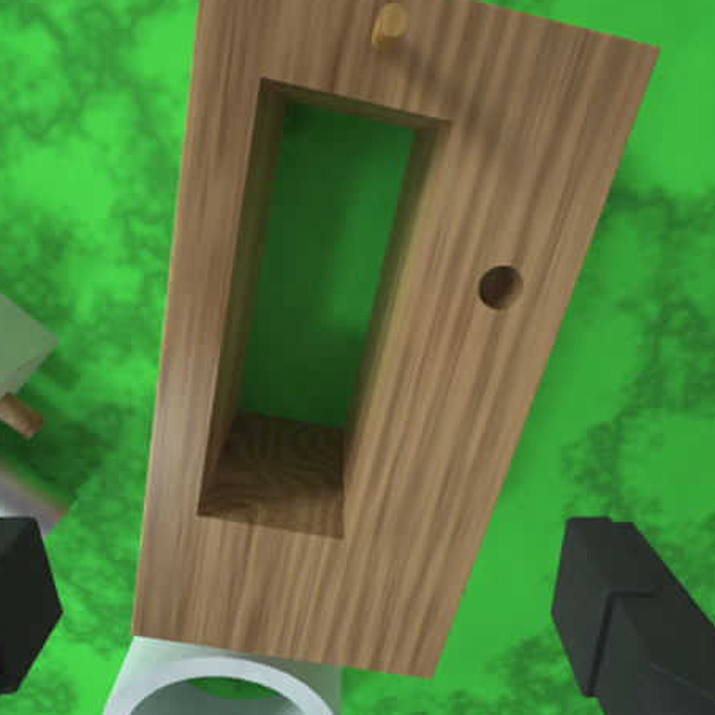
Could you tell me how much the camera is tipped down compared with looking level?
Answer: 68°
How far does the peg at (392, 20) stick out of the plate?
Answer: 18 mm
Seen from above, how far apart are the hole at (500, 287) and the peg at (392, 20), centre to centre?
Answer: 62 mm
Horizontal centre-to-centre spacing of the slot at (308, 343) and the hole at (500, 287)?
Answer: 49 mm
